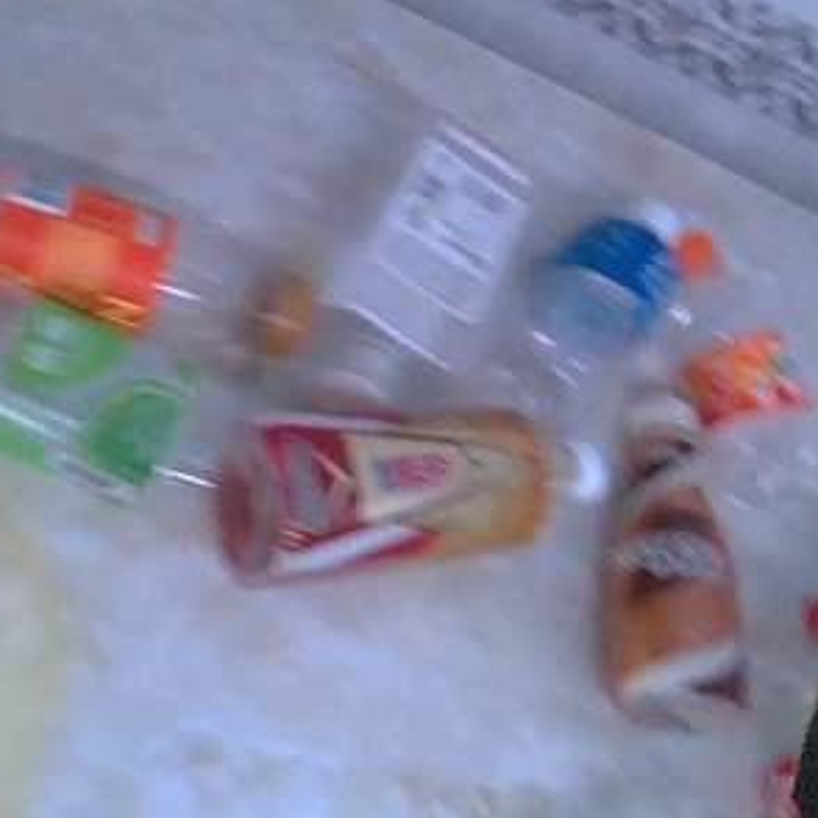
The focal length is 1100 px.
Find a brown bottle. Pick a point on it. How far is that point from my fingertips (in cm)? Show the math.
Where the fingertips would meet: at (257, 717), depth ≈ 9.4 cm
Brown bottle: at (677, 669), depth ≈ 47.0 cm
Forward = object depth - fingertip depth = 47.0 - 9.4 = 37.6 cm
Right of the fingertips ≈ 18.5 cm
Down from the fingertips ≈ 11.7 cm
Straight-line distance = √(forward² + right² + down²) = √(37.6² + 18.5² + 11.7²) = 43.5 cm
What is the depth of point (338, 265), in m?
0.52
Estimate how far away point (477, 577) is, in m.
0.52
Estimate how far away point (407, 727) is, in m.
0.48
